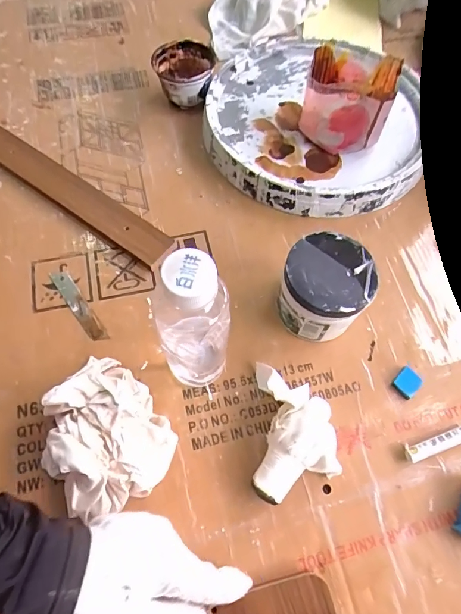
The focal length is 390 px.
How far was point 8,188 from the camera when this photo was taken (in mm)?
464

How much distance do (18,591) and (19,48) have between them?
0.645 meters

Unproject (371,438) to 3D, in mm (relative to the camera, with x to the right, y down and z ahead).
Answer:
(130, 121, 355)

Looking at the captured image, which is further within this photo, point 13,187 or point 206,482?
point 13,187

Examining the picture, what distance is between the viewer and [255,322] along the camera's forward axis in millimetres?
398

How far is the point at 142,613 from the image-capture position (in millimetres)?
249

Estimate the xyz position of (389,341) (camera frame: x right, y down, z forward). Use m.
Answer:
(0.162, 0.035, 0.392)

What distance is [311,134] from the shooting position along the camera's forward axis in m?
0.446

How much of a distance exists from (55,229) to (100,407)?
0.228 meters

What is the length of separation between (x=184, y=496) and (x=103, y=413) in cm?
10.3

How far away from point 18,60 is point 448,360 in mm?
665

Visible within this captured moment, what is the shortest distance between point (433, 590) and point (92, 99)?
64.3 cm

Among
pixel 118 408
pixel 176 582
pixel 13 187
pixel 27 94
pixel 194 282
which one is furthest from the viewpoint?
pixel 27 94

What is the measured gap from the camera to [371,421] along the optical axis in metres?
0.361

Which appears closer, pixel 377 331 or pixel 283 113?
pixel 377 331

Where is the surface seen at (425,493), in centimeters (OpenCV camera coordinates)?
(16.9, 16.2, 33.5)

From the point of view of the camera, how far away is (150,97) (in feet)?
1.654

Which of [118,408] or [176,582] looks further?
[118,408]

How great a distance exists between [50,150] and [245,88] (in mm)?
258

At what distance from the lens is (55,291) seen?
0.408 meters

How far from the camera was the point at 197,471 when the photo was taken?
1.128 ft

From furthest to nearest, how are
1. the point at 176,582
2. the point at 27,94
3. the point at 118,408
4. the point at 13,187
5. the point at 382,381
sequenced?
the point at 27,94
the point at 13,187
the point at 382,381
the point at 118,408
the point at 176,582

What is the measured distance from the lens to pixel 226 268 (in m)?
0.427
